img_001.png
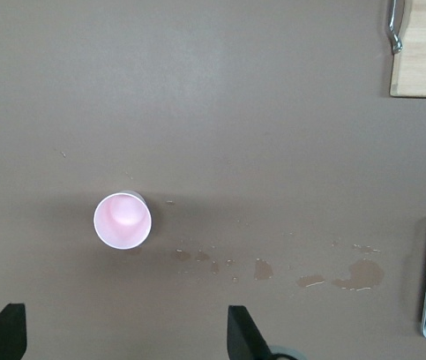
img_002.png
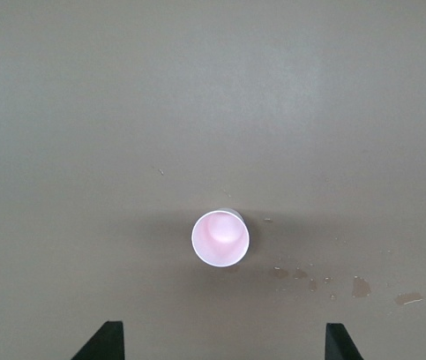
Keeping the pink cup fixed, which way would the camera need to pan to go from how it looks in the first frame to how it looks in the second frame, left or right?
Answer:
left
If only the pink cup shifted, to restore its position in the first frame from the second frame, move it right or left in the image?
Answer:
left
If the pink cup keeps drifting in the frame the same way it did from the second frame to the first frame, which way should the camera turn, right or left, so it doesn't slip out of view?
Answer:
left
